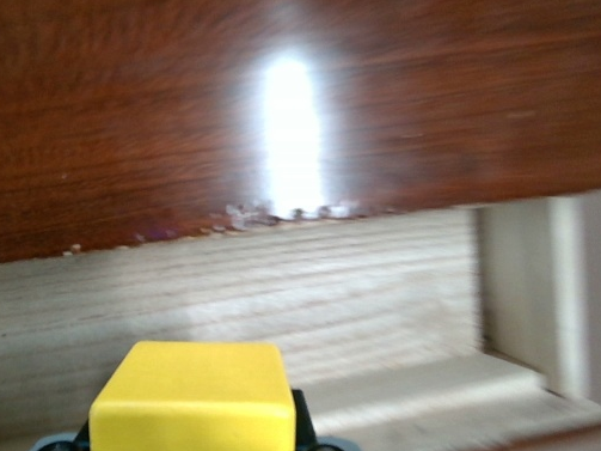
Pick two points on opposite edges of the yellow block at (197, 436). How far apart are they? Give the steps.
Physical size ≈ 5.2 cm
Edges: (90, 436), (294, 436)
Apparent size = 294 − 90 = 204 px
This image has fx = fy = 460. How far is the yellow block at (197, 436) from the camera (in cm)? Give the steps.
Distance from the camera = focal length × physical size / apparent size = 460 × 5.2 / 204 = 11.7 cm
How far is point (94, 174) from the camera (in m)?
0.151
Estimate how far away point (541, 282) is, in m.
0.234
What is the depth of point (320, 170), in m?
0.161
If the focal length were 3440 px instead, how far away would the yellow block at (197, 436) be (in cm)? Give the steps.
Distance from the camera = focal length × physical size / apparent size = 3440 × 5.2 / 204 = 87.7 cm
